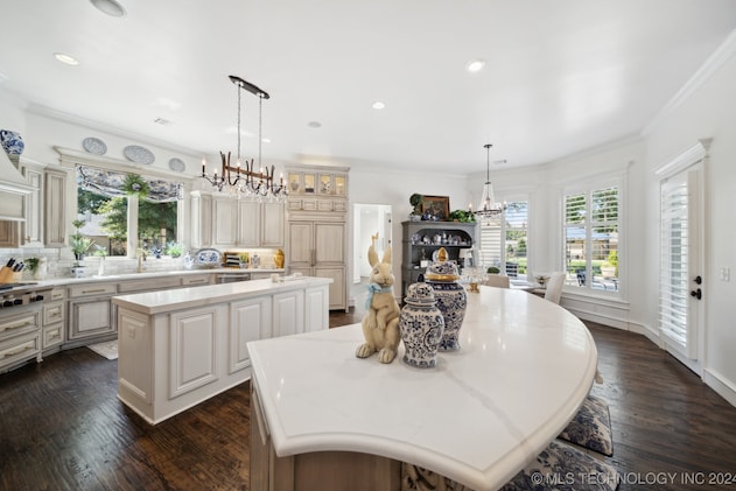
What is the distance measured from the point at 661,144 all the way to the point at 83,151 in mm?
7813

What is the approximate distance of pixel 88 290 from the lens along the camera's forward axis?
3.61m

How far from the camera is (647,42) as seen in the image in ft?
7.47

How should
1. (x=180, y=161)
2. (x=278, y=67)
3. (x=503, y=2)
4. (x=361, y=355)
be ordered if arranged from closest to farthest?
(x=361, y=355) < (x=503, y=2) < (x=278, y=67) < (x=180, y=161)

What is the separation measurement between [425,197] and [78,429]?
584 centimetres

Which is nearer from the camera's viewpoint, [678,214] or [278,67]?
[278,67]

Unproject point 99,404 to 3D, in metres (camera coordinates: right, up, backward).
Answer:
(-2.23, -1.32, -2.37)

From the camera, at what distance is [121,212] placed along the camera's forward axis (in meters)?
4.52

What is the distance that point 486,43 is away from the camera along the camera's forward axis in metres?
2.30

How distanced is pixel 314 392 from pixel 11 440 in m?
2.72

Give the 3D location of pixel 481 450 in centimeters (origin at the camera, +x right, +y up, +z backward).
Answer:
(22, -40, -56)

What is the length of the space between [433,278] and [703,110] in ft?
12.4

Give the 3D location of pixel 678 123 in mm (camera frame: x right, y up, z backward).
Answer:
(3584, 1415, -3222)

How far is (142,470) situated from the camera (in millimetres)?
1711

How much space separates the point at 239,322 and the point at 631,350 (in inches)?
183

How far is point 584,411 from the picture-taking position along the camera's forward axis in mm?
1267

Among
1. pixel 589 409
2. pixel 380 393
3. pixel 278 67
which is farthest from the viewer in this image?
pixel 278 67

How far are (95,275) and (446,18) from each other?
17.5 ft

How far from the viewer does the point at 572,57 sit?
2.45 metres

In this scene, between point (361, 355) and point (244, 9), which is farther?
point (244, 9)

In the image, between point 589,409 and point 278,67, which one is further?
point 278,67

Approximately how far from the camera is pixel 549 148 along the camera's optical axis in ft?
15.7

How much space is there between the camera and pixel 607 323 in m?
4.64
